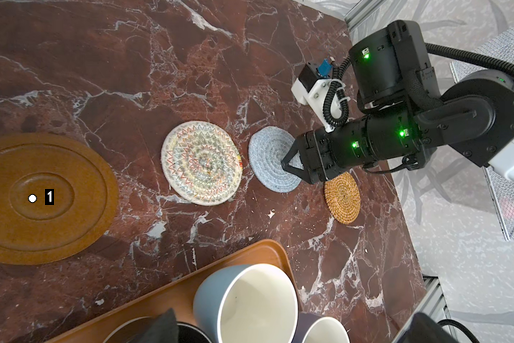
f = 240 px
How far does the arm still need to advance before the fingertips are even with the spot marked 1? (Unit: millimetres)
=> 127
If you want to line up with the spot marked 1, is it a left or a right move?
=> left
